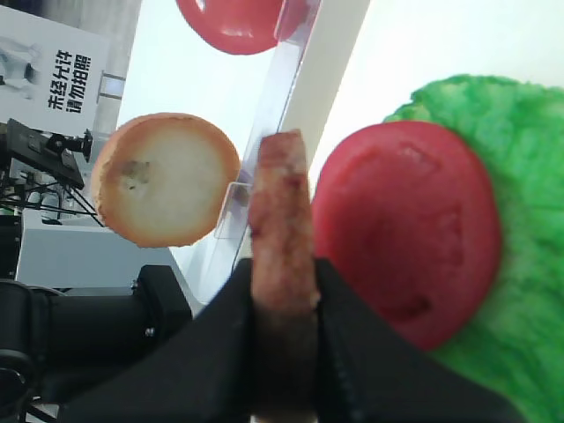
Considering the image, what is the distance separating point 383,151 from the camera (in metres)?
0.16

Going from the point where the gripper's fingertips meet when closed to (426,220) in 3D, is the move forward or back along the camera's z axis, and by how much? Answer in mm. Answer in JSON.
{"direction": "forward", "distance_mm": 21}

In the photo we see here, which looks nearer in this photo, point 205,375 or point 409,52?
point 205,375

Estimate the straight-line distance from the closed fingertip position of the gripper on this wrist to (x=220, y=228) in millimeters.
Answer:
182

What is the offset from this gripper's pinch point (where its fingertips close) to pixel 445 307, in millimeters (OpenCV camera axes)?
(51, 9, 13)

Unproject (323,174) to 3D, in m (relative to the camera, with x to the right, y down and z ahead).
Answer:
(0.017, -0.010, 0.182)

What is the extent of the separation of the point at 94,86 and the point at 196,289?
3.02 m

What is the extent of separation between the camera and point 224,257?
29.9 cm

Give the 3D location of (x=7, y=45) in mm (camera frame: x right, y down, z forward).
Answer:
(-1714, -943, 2680)

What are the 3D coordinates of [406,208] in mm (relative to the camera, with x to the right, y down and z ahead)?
(43, 4, 150)

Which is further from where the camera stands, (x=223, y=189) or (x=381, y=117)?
(x=223, y=189)

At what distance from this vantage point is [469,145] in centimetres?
14.6

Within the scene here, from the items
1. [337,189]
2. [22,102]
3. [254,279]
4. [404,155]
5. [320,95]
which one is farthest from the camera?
[22,102]

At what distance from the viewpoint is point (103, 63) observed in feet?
9.83

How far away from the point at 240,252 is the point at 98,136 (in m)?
1.09

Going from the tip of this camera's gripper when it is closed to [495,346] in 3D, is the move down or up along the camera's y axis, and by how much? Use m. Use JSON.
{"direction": "down", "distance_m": 0.020}

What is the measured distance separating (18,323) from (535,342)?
39.2cm

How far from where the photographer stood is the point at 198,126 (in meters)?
0.28

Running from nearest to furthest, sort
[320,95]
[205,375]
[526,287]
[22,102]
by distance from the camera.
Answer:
[205,375] → [526,287] → [320,95] → [22,102]

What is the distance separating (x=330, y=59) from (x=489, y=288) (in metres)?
0.15

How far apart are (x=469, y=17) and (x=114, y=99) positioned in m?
3.53

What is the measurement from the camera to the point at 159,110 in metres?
0.51

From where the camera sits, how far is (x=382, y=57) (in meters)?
0.22

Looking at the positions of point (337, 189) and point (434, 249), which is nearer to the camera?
point (434, 249)

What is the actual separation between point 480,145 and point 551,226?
0.112ft

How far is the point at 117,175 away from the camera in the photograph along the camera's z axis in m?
0.27

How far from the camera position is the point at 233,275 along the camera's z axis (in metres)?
0.11
